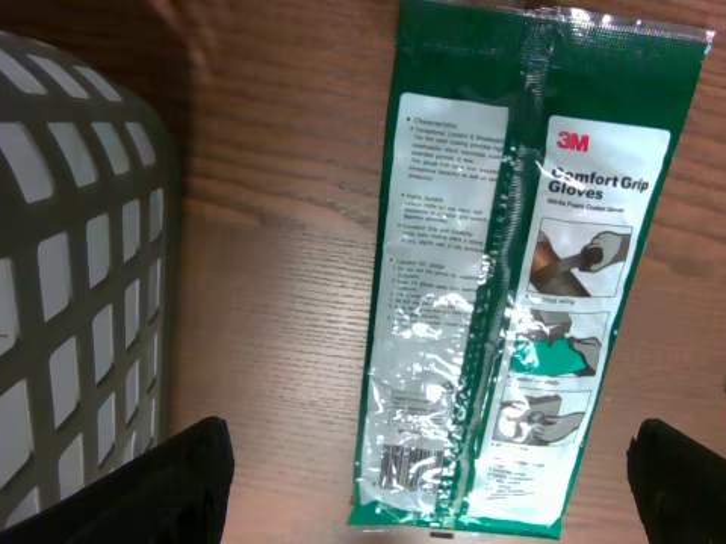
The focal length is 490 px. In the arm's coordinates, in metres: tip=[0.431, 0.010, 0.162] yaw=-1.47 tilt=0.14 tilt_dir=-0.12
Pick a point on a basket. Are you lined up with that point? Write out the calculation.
Basket: at (44, 272)
Where the gripper would land: (413, 239)
Offset right in the image ~ -0.098 m
Offset up in the image ~ 0.020 m (as if seen from straight overhead; perspective puts the point's pixel below the landing spot)
Image right, in the arm's axes = (cos(yaw), sin(yaw)) = (cos(-1.47), sin(-1.47)) = (0.101, -0.995)
Image up, in the arm's axes = (-sin(yaw), cos(yaw)) = (0.995, 0.101)
Move = offset right * image right + offset up * image up = -0.098 * (0.101, -0.995) + 0.020 * (0.995, 0.101) = (0.010, 0.100) m
Goal = tip + move = (0.431, 0.010) + (0.010, 0.100) = (0.441, 0.110) m
Length of the move = sqrt(0.010**2 + 0.100**2) = 0.100 m
Lined up (within 0.02 m)? 0.100 >= 0.02, so no
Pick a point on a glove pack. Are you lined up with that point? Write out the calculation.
Glove pack: at (528, 272)
Where the gripper would land: (413, 239)
Offset right in the image ~ 0.058 m
Offset up in the image ~ -0.016 m
Image right, in the arm's axes = (cos(yaw), sin(yaw)) = (cos(-1.47), sin(-1.47)) = (0.101, -0.995)
Image up, in the arm's axes = (-sin(yaw), cos(yaw)) = (0.995, 0.101)
Move = offset right * image right + offset up * image up = 0.058 * (0.101, -0.995) + (-0.016) * (0.995, 0.101) = (-0.010, -0.059) m
Goal = tip + move = (0.431, 0.010) + (-0.010, -0.059) = (0.421, -0.049) m
Length of the move = sqrt((-0.010)**2 + (-0.059)**2) = 0.060 m
Lined up (within 0.02 m)? 0.060 >= 0.02, so no
